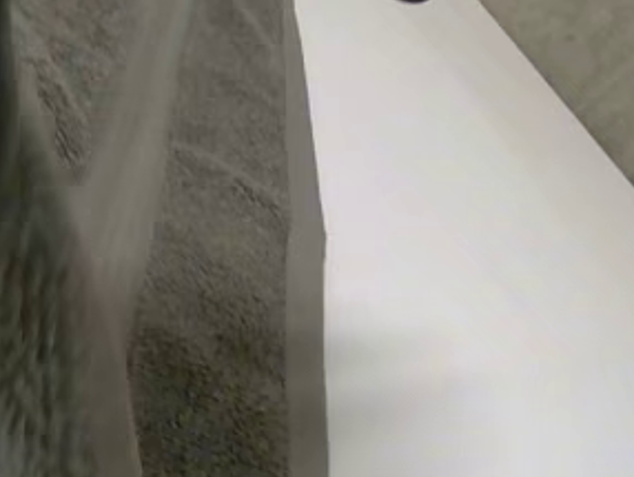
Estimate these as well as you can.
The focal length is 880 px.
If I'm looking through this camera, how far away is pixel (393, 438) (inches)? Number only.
12.9

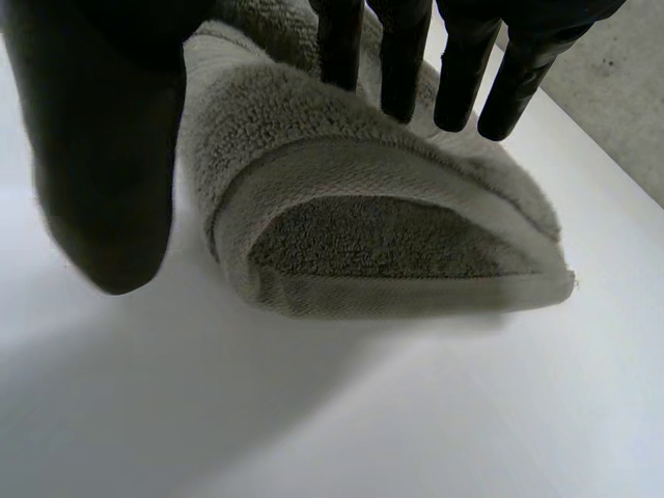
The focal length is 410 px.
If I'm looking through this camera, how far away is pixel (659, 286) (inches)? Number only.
15.7

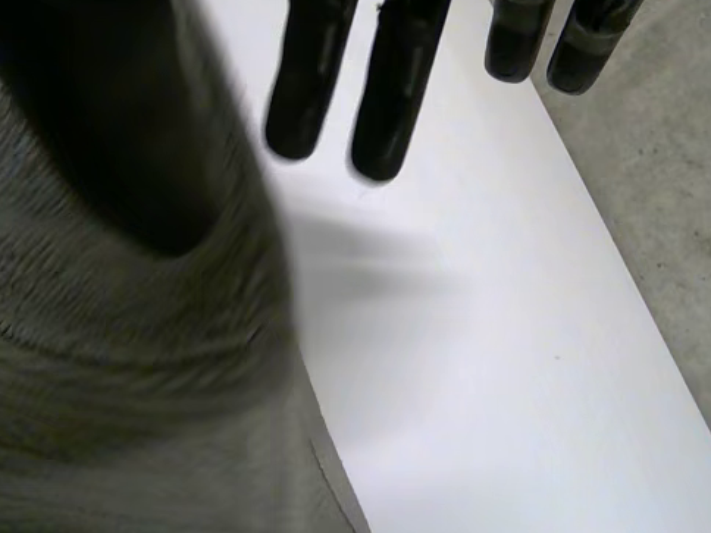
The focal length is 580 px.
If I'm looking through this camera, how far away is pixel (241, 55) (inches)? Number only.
11.0

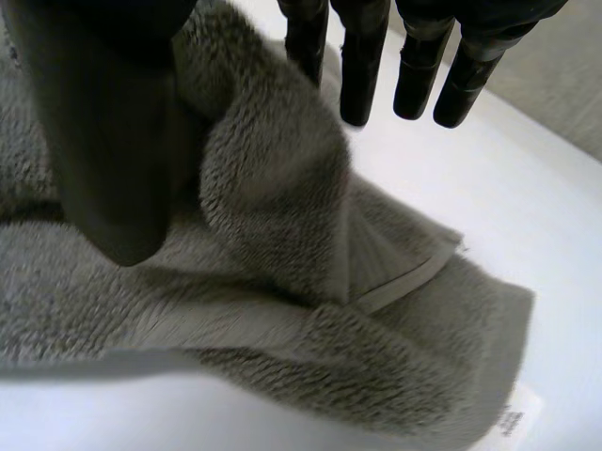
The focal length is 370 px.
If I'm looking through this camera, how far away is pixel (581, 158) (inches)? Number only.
19.5

